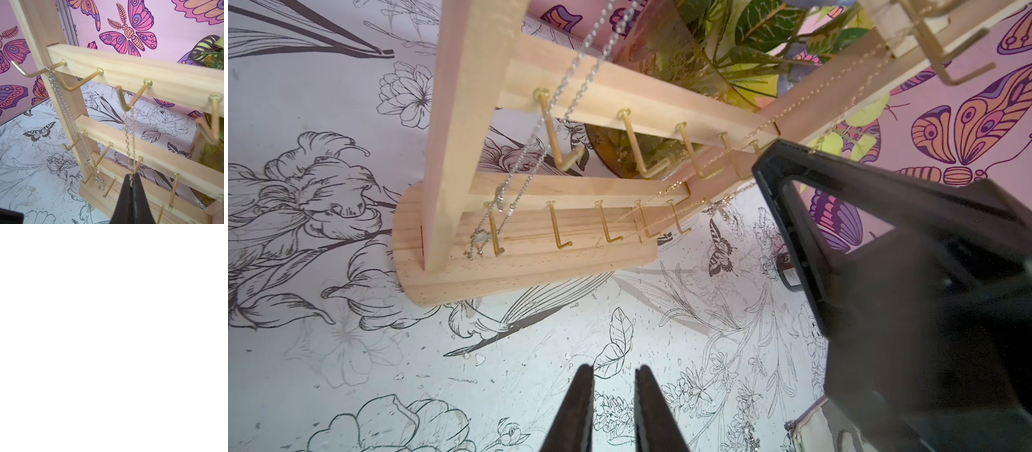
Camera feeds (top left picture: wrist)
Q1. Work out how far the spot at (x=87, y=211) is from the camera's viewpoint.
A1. The camera is 25.9 cm from the spot at (x=87, y=211).

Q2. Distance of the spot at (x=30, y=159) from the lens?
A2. The camera is 36.5 cm from the spot at (x=30, y=159).

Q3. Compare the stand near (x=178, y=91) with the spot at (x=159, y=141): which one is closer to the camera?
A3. Closer: the stand near (x=178, y=91)

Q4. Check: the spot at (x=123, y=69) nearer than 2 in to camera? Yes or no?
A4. no

